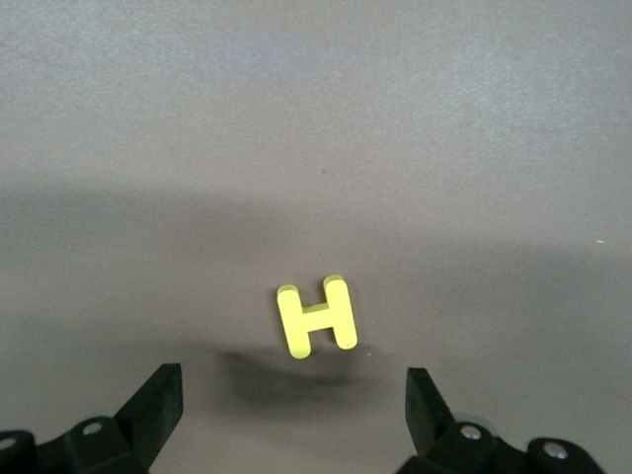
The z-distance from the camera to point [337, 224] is 15.9 cm.
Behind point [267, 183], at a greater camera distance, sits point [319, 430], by 2.5 cm.
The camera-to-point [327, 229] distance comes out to 15.9 cm.
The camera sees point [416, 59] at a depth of 14.6 cm.
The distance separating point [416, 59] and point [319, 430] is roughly 16.6 cm.
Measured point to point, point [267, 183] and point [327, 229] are 3.1 cm apart.
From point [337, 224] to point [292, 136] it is 4.0 cm.
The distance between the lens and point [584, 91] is 15.2 cm.
